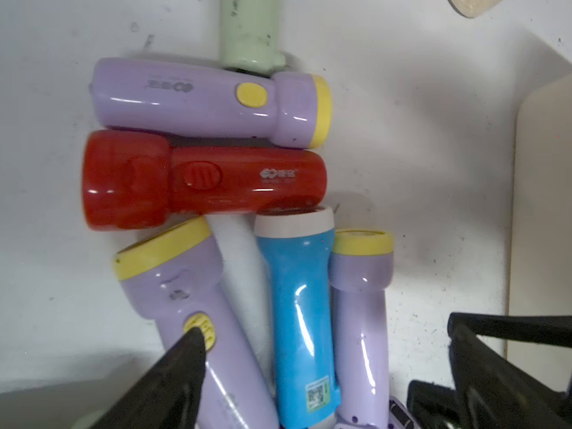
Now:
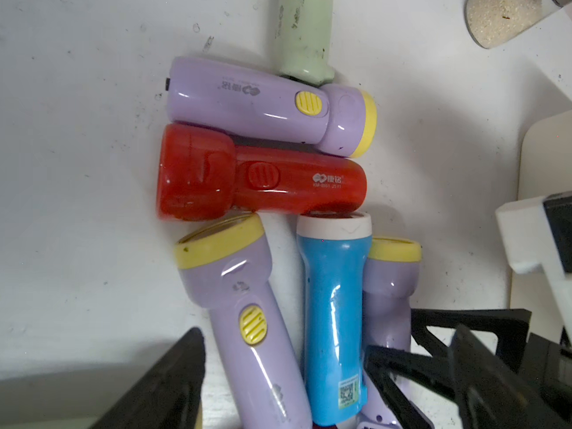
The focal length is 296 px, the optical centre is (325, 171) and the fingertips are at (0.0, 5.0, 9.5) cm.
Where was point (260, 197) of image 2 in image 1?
[204, 199]
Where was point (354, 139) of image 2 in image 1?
[308, 129]
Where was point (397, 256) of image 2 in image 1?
[365, 249]
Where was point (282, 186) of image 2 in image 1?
[225, 186]
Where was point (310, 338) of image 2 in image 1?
[276, 340]
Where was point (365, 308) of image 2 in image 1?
[334, 305]
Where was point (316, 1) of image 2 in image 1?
out of view
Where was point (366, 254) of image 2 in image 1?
[330, 250]
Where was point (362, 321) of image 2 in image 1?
[331, 319]
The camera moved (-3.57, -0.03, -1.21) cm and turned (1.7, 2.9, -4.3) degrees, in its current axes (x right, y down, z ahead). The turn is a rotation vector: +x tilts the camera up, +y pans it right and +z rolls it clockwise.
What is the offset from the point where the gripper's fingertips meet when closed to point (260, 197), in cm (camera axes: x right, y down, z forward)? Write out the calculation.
Same point in image 1: (204, 199)
Lens distortion: small
Corrected for the turn = (204, 199) rotated by (-1.7, -2.9, 4.3) degrees = (184, 199)
Parallax in x = 184 - 260 = -76 px
Pixels from centre = 184 - 325 = -141 px
Depth = (focal length * move right - pixels from centre * move ahead) / parallax = (296 * (-3.57) - (-141) * (-1.21)) / (-76) = (-1056.72 - 170.61) / (-76) = -1227.33 / (-76) = 16.1 cm
Right of the camera = (x - centre x) * depth / focal length = (260 - 325) * 16.1 / 296 = -3.5 cm
Down from the camera = (y - centre y) * depth / focal length = (197 - 171) * 16.1 / 296 = 1.4 cm
Offset = (right, down, depth) - fingertips = (-3.5, 1.4, 16.1) - (0.0, 5.0, 9.5) = (-3.5, -3.6, 6.6) cm
Would closing now pinch that exact spot? no
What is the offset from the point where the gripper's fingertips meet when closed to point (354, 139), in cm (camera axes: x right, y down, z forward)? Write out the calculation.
Same point in image 1: (308, 129)
Lens distortion: small
Corrected for the turn = (308, 129) rotated by (-1.7, -2.9, 4.3) degrees = (296, 136)
Parallax in x = 296 - 354 = -58 px
Pixels from centre = 296 - 325 = -29 px
Depth = (focal length * move right - pixels from centre * move ahead) / parallax = (296 * (-3.57) - (-29) * (-1.21)) / (-58) = (-1056.72 - 35.09) / (-58) = -1091.81 / (-58) = 18.8 cm
Right of the camera ~ 1.9 cm
Down from the camera ~ -1.9 cm
Offset = (right, down, depth) - fingertips = (1.9, -1.9, 18.8) - (0.0, 5.0, 9.5) = (1.9, -6.9, 9.3) cm
Would closing now pinch that exact spot? no
